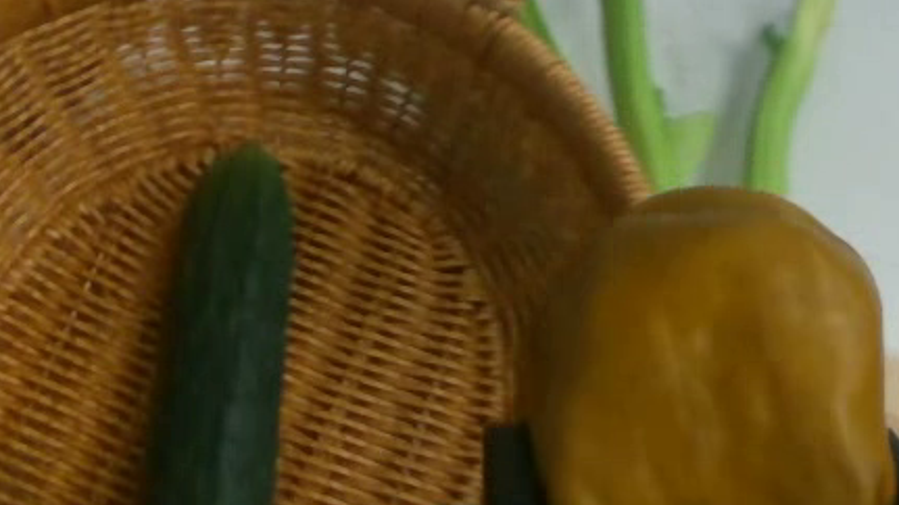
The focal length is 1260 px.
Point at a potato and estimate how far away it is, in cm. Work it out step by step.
Position in the image: (714, 428)
Endpoints: (537, 452), (884, 425)
Size in pixels = √((884 − 537)² + (452 − 425)²) = 348 px
Real size ≈ 4.2 cm
Depth = focal length × real size / size in pixels = 1260 × 4.2 / 348 = 15.2 cm
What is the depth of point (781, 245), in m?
0.156
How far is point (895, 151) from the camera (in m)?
0.463
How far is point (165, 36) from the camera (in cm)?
40.8
